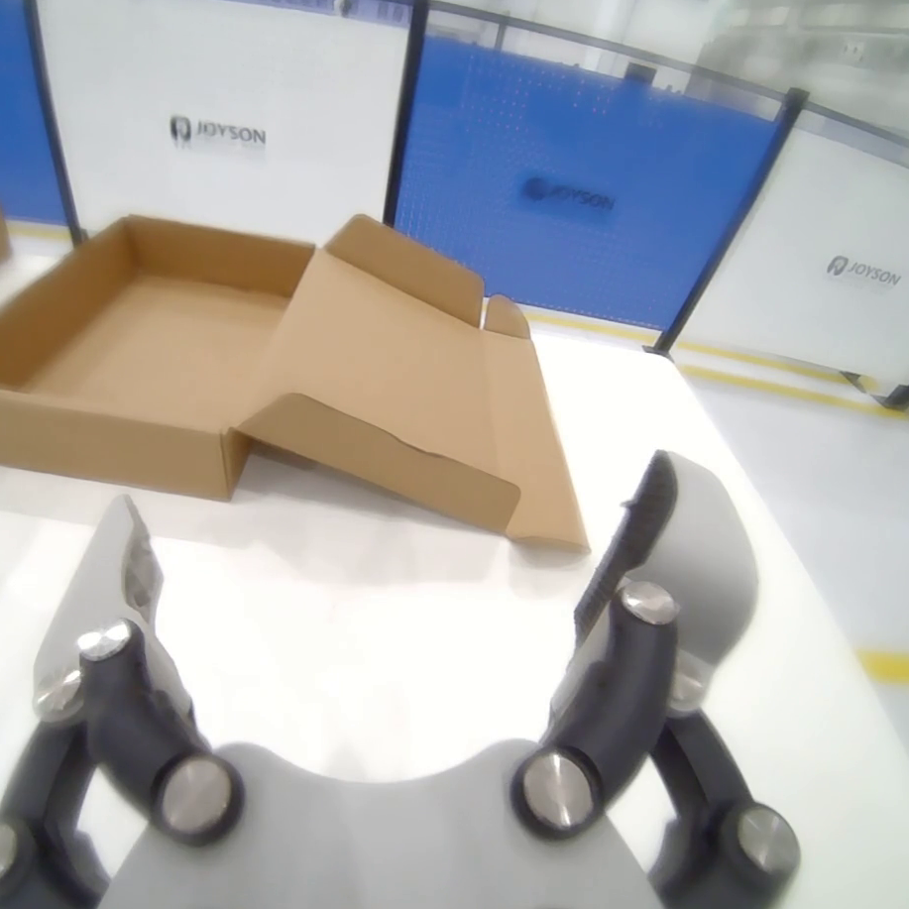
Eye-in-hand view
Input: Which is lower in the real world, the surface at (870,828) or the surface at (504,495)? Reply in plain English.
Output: The surface at (870,828) is lower.
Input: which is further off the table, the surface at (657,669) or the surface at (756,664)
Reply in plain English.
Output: The surface at (657,669) is higher.
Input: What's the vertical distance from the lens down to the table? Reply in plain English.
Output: It's 27.1 cm up.
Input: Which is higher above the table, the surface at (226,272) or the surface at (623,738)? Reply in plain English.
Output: It's the surface at (623,738).
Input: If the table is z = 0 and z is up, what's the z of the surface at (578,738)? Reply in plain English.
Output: It's 20.3 cm up.
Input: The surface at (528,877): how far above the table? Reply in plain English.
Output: Its height is 20.6 cm.
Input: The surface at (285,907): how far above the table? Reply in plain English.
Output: Its height is 20.2 cm.
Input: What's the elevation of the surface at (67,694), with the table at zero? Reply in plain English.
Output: Its height is 18.4 cm.
